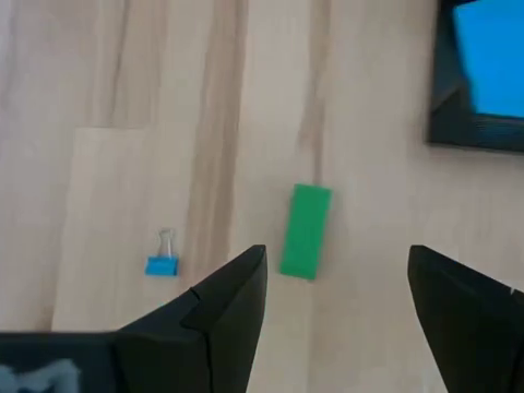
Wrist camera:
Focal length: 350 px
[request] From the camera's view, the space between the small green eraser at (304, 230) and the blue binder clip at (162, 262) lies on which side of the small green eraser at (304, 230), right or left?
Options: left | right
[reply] left
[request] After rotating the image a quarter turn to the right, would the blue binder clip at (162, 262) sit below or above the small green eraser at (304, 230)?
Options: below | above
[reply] above
